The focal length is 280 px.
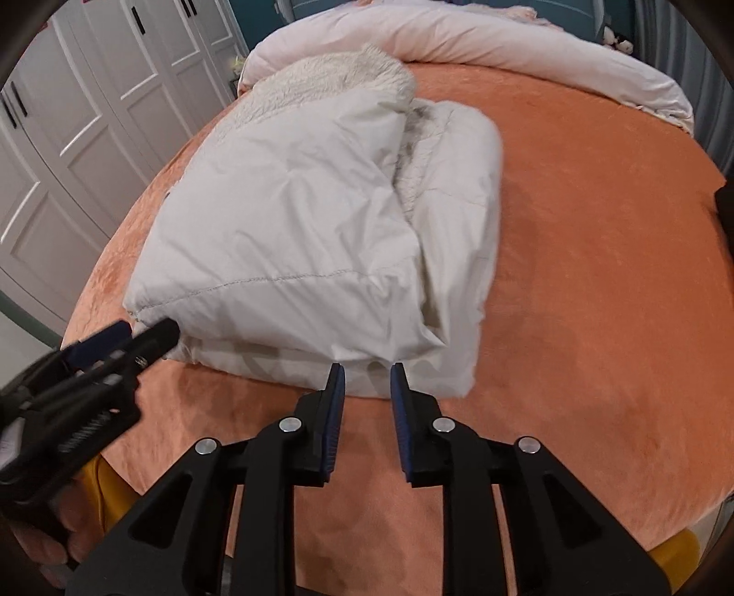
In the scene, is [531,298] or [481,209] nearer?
[481,209]

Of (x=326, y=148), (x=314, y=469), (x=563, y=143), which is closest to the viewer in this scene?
(x=314, y=469)

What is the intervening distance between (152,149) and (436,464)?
5.202 feet

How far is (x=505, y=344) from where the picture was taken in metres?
0.192

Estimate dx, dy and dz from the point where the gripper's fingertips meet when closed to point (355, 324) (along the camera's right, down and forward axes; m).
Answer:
(-0.007, -0.024, -0.004)

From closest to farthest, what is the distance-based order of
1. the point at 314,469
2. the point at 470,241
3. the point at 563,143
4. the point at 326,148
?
the point at 314,469
the point at 470,241
the point at 326,148
the point at 563,143

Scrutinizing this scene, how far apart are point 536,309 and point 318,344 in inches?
6.87

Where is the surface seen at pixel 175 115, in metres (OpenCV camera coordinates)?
(-1.018, -0.970, 0.995)

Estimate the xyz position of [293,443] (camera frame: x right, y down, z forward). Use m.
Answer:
(-0.021, 0.041, 0.071)

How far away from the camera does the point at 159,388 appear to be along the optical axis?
223 mm

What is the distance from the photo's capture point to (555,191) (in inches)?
10.14

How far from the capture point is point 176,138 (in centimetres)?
106.2

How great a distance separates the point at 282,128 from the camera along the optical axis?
0.156m

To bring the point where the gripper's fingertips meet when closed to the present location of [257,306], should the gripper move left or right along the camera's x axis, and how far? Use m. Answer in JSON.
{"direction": "left", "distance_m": 0.055}

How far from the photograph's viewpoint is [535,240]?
23.2 cm

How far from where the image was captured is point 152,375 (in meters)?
0.231

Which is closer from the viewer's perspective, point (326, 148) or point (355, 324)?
point (355, 324)

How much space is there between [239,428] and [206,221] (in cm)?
16.0

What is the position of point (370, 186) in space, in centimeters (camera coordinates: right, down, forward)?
(0.2, -6.1, 14.7)

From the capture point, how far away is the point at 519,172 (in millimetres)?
281

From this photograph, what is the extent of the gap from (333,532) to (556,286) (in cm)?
26.2

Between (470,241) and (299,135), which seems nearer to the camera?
(470,241)

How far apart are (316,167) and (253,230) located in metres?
0.051

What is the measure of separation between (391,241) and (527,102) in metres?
0.511

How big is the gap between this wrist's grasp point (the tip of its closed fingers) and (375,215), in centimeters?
8.0

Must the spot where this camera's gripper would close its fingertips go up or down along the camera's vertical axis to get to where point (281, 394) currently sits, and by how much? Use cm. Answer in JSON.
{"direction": "down", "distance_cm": 3.9}

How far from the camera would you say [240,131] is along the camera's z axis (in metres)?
0.165
